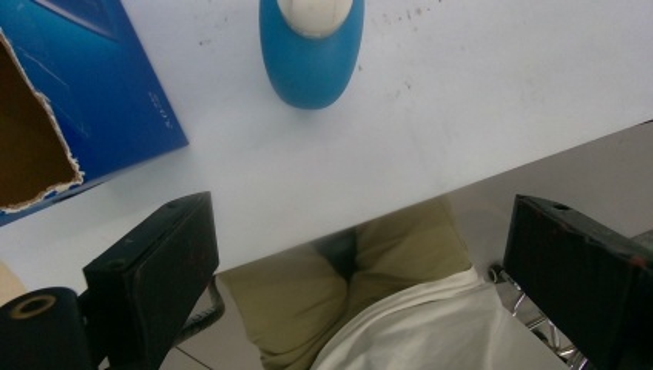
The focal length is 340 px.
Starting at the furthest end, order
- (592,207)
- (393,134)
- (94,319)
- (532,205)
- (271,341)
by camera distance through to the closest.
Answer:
1. (592,207)
2. (271,341)
3. (393,134)
4. (532,205)
5. (94,319)

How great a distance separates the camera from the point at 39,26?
0.592 ft

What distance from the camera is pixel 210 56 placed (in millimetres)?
317

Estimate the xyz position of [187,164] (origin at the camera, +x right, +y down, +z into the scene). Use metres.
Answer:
(-0.141, -0.022, 0.338)

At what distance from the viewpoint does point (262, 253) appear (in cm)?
36.8

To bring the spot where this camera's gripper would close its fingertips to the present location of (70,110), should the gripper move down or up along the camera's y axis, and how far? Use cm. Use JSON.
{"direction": "up", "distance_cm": 4.9}

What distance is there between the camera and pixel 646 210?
42.76 inches

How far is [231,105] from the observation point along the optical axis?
32.9 centimetres

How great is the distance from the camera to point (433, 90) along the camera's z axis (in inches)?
13.60

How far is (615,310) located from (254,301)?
47.1 cm

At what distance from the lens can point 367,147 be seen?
353 mm

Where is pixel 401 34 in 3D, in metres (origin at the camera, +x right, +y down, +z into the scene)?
(0.074, -0.149, 0.329)

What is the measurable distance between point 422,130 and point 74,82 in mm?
296

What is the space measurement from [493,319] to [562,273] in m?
0.462

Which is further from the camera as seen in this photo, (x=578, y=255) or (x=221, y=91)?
(x=221, y=91)

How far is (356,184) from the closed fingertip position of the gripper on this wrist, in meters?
0.248

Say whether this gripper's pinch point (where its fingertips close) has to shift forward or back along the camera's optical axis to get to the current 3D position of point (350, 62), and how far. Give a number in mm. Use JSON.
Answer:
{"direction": "forward", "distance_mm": 60}

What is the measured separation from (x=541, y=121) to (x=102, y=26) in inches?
16.66

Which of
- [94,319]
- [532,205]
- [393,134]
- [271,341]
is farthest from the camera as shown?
[271,341]

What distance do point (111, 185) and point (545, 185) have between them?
3.720 feet

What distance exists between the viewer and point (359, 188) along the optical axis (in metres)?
0.362

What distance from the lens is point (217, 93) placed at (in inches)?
12.80

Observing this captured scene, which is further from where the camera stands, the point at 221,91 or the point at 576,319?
the point at 221,91

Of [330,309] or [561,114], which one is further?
[330,309]

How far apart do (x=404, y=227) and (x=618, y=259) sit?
45.2 cm

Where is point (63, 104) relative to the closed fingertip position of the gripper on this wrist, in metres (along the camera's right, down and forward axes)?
(-0.150, -0.051, 0.063)

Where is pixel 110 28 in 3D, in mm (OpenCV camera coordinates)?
(-168, -122, 257)
